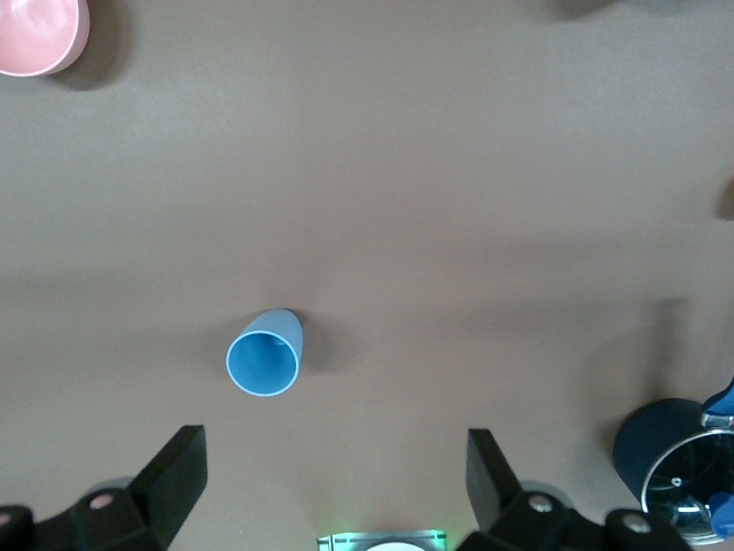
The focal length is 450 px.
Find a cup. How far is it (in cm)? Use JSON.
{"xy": [264, 356], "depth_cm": 54.4}
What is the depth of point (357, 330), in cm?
58.1
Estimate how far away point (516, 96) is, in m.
0.507
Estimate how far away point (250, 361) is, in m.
0.523
